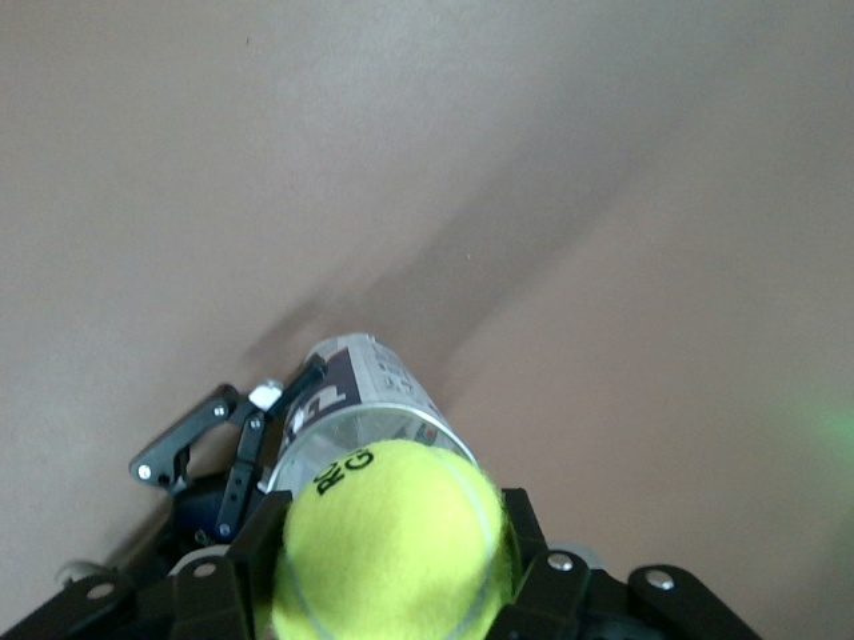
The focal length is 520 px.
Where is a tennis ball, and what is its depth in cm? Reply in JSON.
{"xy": [395, 552], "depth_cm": 11.5}
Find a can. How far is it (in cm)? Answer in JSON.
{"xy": [368, 399], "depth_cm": 22.5}
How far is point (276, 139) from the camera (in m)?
0.34
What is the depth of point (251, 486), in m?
0.29
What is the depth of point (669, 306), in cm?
41.9
